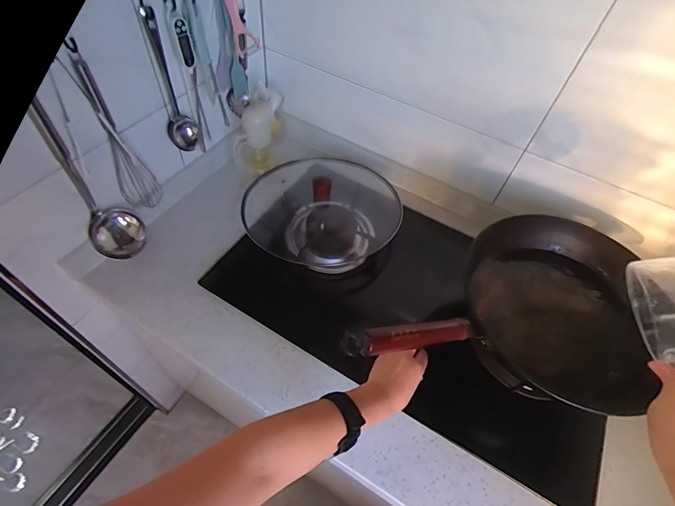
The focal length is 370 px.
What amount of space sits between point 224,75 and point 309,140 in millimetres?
243

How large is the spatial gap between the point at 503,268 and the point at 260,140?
0.555 m

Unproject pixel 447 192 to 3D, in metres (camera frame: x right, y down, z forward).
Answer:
(0.243, -0.133, 0.829)

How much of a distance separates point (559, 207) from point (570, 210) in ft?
0.067

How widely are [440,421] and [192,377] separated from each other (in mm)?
828

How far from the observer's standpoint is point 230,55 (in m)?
0.738

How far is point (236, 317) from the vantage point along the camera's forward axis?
0.654m

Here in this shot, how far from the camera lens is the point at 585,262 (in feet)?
2.188

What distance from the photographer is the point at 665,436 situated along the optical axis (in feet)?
0.979

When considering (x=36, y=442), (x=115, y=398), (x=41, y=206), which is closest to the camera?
(x=41, y=206)

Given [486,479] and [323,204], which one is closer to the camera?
[486,479]

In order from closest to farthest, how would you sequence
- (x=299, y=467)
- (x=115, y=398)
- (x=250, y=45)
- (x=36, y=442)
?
(x=299, y=467)
(x=250, y=45)
(x=115, y=398)
(x=36, y=442)

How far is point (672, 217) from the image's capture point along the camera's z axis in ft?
2.072

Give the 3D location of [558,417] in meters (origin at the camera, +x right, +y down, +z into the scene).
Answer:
(0.401, 0.298, 0.679)

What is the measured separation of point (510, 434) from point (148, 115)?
0.881 m

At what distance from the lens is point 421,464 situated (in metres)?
0.544

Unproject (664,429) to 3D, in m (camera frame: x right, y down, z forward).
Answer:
(0.264, 0.143, 0.303)

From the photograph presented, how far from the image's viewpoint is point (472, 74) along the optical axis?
64.3 cm

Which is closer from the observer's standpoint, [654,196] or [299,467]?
[299,467]

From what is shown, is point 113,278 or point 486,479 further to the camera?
point 113,278

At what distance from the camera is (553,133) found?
0.643 metres

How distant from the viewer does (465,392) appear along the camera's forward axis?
2.423 ft

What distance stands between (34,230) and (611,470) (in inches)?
36.70
